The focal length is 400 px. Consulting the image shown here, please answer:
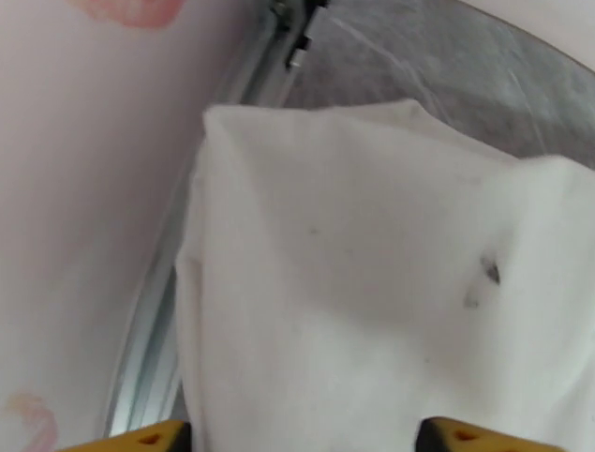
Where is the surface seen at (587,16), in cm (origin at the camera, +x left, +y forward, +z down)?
(-13.9, 12.6, -10.4)

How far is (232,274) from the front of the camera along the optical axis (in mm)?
122

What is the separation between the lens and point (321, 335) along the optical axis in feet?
0.408

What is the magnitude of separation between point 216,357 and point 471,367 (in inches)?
3.30

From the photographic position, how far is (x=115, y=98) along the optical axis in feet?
0.424

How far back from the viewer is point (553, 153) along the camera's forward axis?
14.6 centimetres

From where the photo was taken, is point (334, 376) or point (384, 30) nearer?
point (334, 376)

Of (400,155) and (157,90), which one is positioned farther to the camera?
(157,90)

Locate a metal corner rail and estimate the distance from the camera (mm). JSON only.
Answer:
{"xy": [272, 35], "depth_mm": 183}

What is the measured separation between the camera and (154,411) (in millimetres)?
153

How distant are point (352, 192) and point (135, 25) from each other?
10.0 cm

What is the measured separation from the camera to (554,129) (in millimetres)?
148

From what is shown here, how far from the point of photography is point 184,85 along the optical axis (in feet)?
0.549

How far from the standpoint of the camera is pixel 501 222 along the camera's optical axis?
120 mm

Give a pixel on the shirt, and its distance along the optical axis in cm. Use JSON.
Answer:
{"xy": [394, 269], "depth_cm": 12.2}

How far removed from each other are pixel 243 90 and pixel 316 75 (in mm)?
38

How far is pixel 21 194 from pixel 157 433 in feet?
0.272

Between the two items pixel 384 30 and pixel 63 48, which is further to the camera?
pixel 384 30

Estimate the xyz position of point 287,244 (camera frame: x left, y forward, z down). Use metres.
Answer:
(0.003, 0.126, 0.006)
